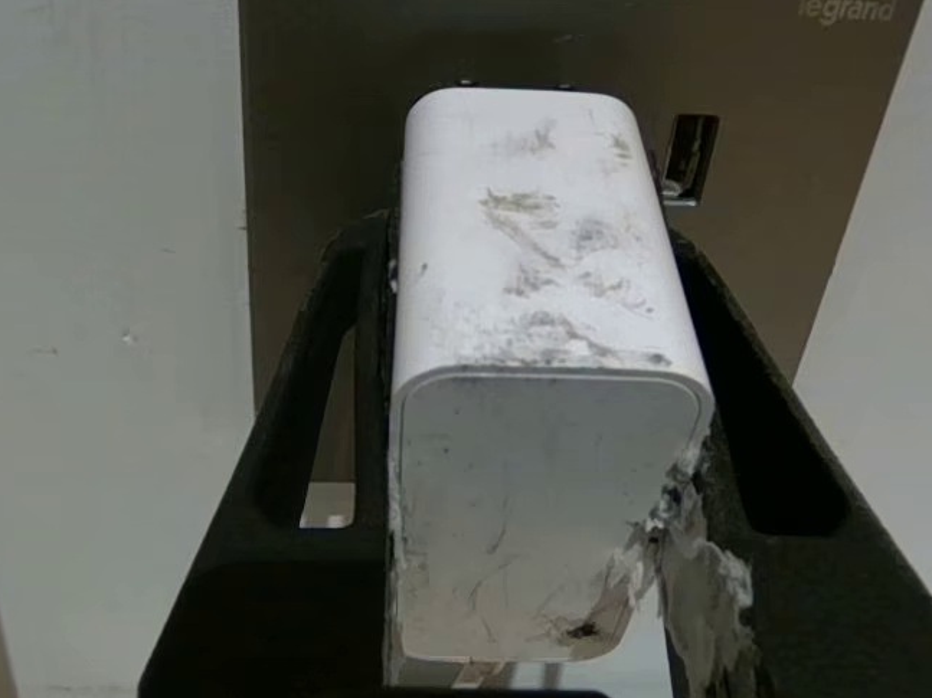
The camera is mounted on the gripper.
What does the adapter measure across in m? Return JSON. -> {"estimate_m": 0.031}
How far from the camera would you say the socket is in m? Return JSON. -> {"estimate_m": 0.133}
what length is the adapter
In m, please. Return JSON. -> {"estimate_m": 0.072}
